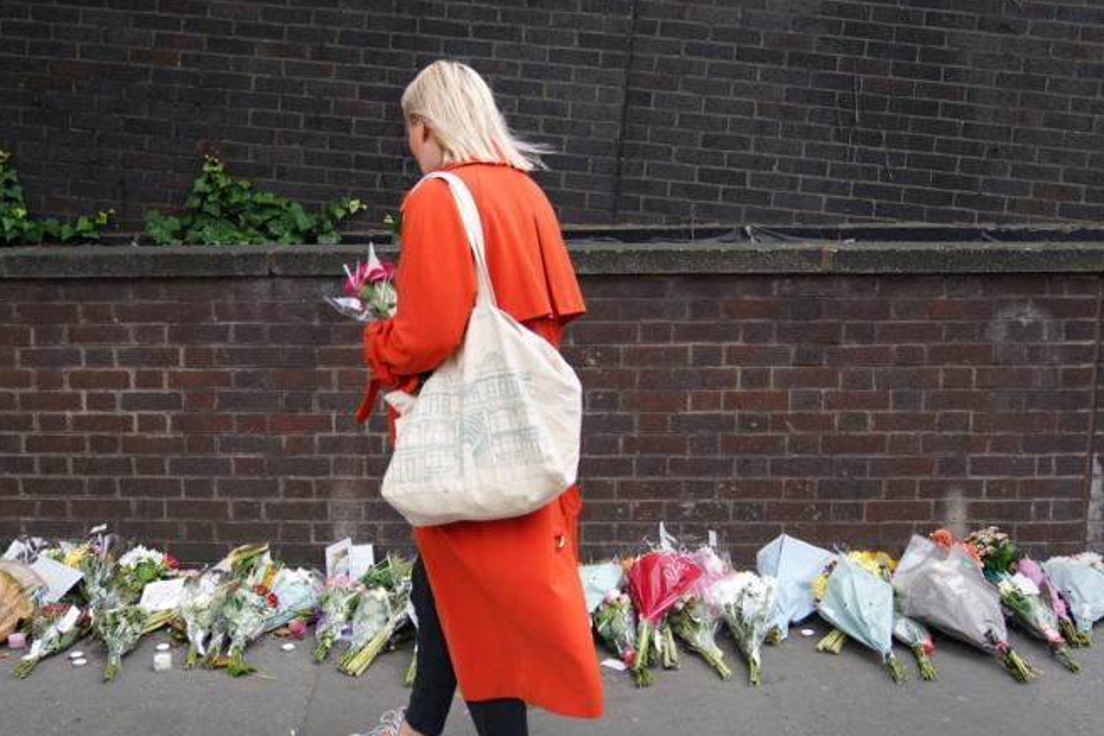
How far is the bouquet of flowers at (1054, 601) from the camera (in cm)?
459.0
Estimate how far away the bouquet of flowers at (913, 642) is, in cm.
434.8
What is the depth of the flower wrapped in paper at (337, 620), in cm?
446.1
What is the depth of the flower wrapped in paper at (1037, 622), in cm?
446.1
